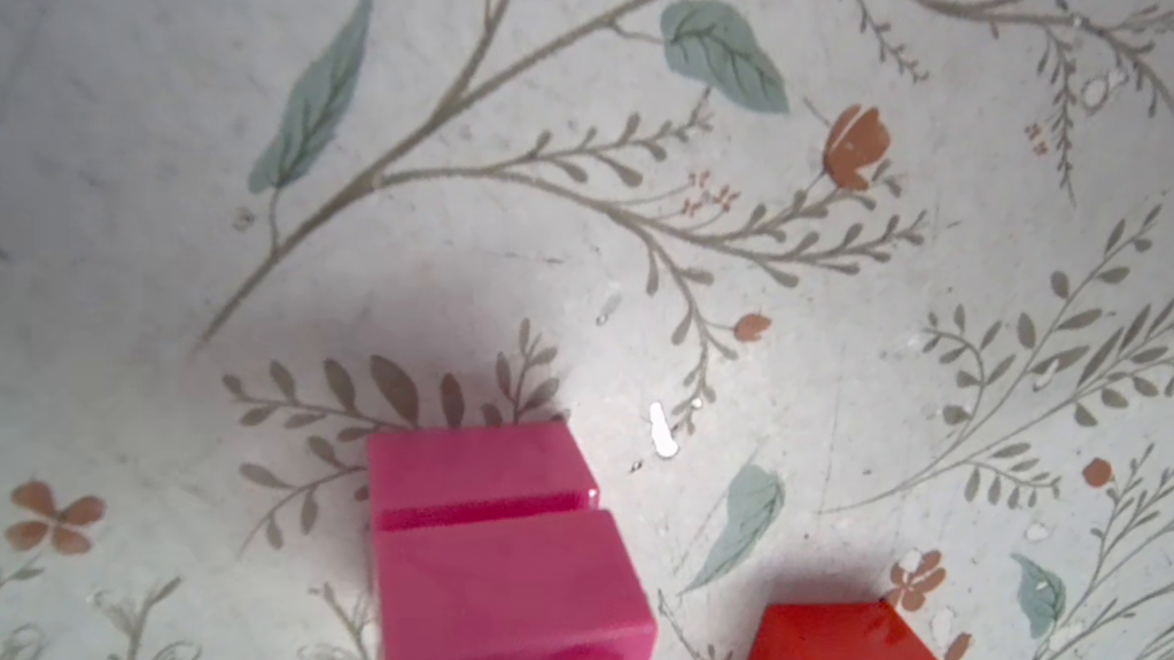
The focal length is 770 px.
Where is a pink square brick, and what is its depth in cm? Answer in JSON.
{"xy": [507, 471], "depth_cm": 11.0}
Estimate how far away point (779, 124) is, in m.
0.112
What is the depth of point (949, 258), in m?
0.130
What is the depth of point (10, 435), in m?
0.100
